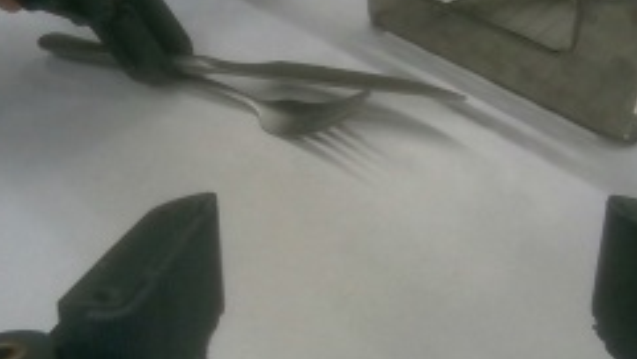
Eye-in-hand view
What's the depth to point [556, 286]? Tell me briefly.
Around 7.5 inches.
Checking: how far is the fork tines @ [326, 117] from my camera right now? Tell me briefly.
About 10.3 inches from the camera.
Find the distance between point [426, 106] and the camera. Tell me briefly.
10.2 inches, roughly.
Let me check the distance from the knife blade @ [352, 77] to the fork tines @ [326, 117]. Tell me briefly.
approx 0.9 inches
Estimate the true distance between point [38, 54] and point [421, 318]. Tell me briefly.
Looks like 10.2 inches.
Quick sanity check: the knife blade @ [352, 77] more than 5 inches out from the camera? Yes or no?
Yes
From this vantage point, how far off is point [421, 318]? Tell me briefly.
Estimated at 7.5 inches.
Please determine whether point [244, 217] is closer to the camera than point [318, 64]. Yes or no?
Yes
